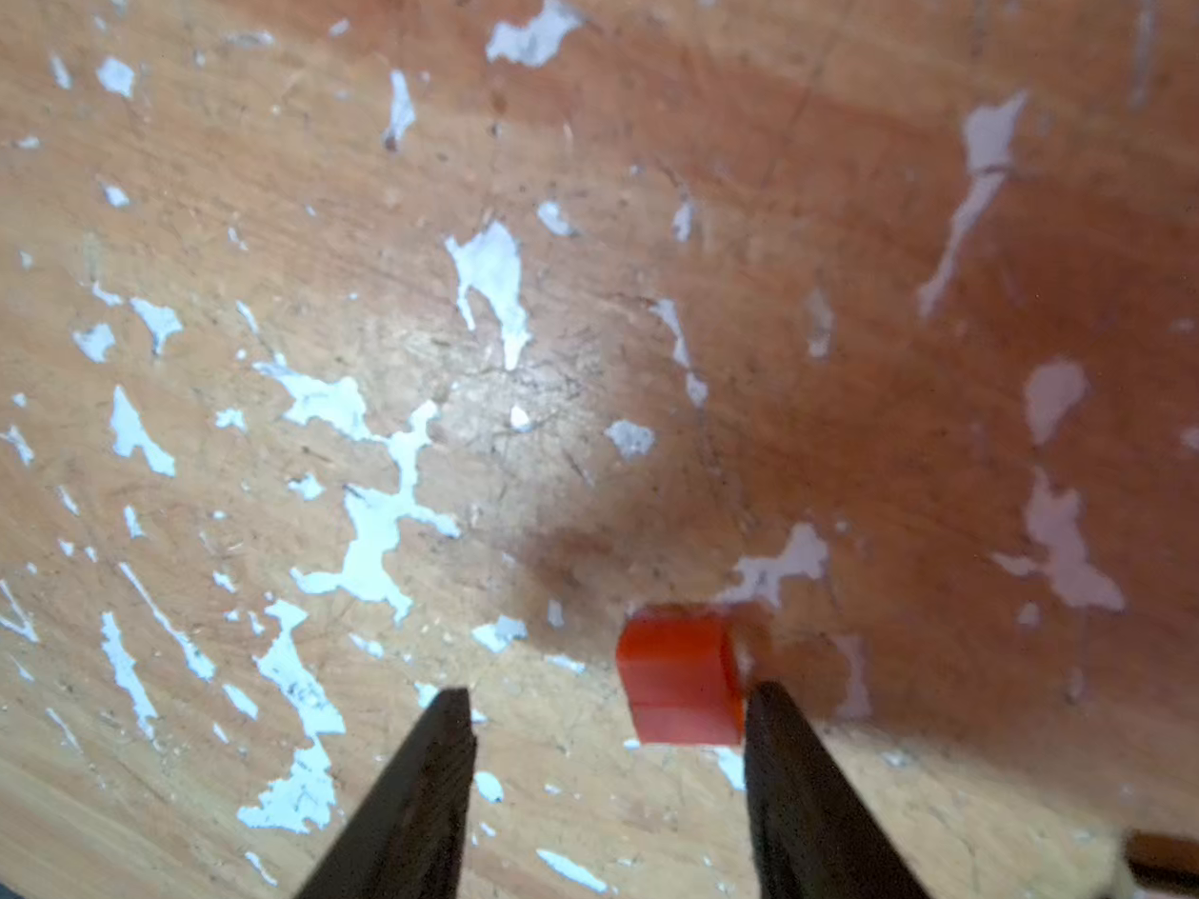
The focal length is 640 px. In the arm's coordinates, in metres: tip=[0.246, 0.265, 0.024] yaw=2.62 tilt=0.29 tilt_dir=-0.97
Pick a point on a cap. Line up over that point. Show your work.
Cap: pixel (682, 676)
Spot straight below the gripper: (624, 697)
Error right in the picture ≈ 0.008 m
Error up in the picture ≈ 0.006 m
Picture right, in the arm's axes = (cos(yaw), sin(yaw)) = (cos(2.62), sin(2.62)) = (-0.867, 0.498)
Picture up, in the arm's axes = (-sin(yaw), cos(yaw)) = (-0.498, -0.867)
Move = error right × picture right + error up × picture up = 0.008 × (-0.867, 0.498) + 0.006 × (-0.498, -0.867) = (-0.010, -0.001) m
Target = tip + move = (0.246, 0.265) + (-0.010, -0.001) = (0.236, 0.264) m
Distance to move = √((-0.010)² + (-0.001)²) = 0.010 m
Lined up already (within 0.02 m)? 0.010 < 0.02, so yes
